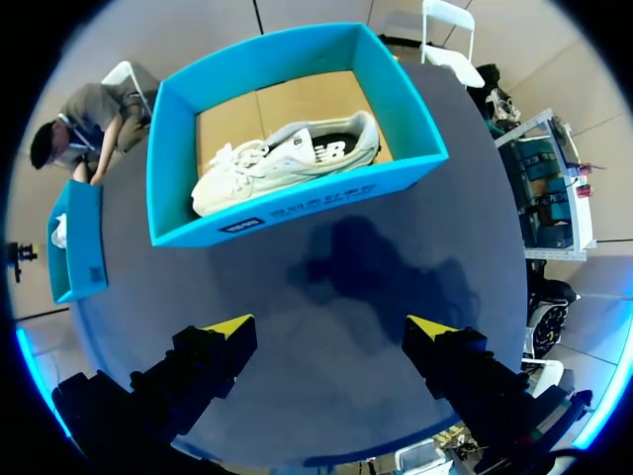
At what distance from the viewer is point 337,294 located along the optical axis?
33.2 cm

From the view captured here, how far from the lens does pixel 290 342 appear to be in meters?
0.327

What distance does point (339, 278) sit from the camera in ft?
1.092

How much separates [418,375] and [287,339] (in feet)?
0.905

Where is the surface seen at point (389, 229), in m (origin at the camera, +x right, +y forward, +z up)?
(0.098, 0.338, 0.024)

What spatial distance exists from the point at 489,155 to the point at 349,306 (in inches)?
18.24

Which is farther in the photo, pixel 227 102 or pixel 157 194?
pixel 227 102

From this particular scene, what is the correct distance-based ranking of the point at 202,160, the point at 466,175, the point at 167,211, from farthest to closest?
the point at 466,175
the point at 202,160
the point at 167,211

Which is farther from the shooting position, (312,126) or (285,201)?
(312,126)

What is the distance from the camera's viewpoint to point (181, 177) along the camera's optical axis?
0.267 m

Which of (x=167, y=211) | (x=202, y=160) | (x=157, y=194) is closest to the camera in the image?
(x=157, y=194)

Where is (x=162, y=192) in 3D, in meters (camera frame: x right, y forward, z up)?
(-0.231, 0.212, 0.070)

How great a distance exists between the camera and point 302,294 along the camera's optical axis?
12.99 inches

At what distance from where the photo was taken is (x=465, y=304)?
0.343 m

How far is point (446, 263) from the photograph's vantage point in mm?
342

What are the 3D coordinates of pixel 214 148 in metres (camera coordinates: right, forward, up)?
(-0.221, 0.322, 0.179)

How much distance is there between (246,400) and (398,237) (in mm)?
447

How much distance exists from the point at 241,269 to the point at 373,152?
0.272 metres

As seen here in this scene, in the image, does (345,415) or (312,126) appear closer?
(312,126)

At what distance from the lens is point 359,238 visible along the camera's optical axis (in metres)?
0.336

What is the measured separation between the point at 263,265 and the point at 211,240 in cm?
9.5

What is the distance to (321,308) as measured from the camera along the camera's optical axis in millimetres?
331

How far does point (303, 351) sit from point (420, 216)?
0.315 metres
